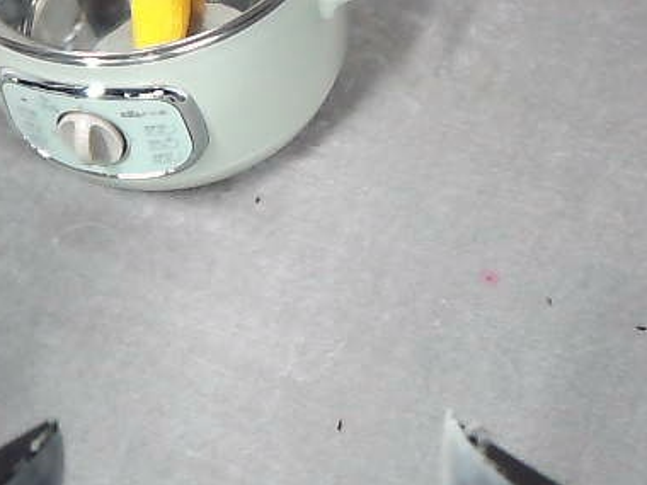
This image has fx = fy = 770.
Tell me if the pot at <152, 77> is beyond 0.7m from the camera. True or false?
False
How far is it from the spot at pixel <496, 281> over to the pot at <152, 77> in m?
0.237
Does the spot at pixel <429, 130> appear closer to the camera than the spot at pixel <309, 380> in this picture? True or false?
False
So how far away from us is the spot at pixel <625, 193> in this picture in m?
0.507
